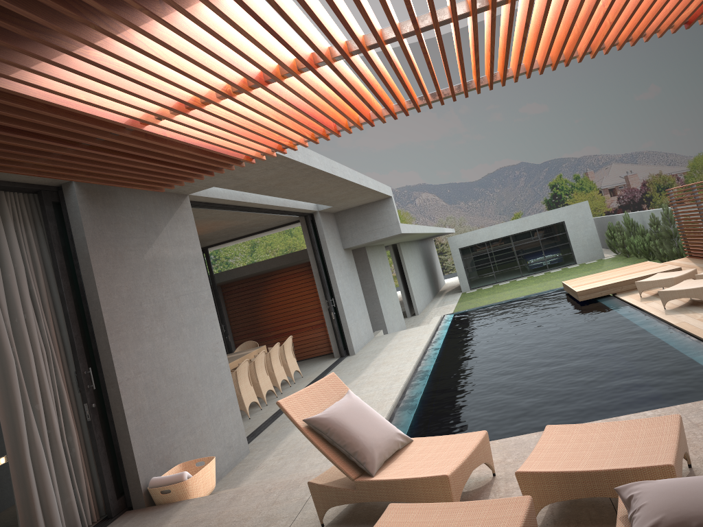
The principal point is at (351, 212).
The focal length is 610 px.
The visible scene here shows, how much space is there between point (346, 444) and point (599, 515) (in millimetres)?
1505

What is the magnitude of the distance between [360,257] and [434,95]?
12377 mm

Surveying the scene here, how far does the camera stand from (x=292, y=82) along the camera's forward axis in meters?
3.99

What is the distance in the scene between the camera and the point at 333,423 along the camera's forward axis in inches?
156

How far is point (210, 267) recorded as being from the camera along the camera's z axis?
1499 cm

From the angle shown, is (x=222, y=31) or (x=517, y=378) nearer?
(x=222, y=31)

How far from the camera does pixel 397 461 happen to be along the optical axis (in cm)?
394

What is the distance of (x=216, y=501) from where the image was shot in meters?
4.95

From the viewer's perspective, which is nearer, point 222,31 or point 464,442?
point 222,31

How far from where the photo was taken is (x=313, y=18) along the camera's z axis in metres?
2.96

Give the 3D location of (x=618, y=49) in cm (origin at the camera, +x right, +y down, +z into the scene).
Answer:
(228, -140, 518)

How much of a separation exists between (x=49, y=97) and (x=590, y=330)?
8.47 metres

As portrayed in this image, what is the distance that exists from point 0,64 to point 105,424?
3.77 meters

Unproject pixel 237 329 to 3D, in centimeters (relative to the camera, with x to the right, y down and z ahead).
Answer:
(-350, 361, 1868)

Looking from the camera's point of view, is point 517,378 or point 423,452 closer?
point 423,452

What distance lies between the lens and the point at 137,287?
6.06m

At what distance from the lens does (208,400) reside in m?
6.77

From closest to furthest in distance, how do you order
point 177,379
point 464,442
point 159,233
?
point 464,442 < point 177,379 < point 159,233

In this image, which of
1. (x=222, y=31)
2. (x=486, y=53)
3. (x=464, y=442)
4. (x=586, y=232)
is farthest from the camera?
(x=586, y=232)

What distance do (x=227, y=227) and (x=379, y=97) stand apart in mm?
8056

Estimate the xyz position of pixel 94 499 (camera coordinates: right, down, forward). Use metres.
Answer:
(-2.21, 2.46, 5.21)

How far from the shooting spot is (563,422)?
557 cm

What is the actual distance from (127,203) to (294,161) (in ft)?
6.63
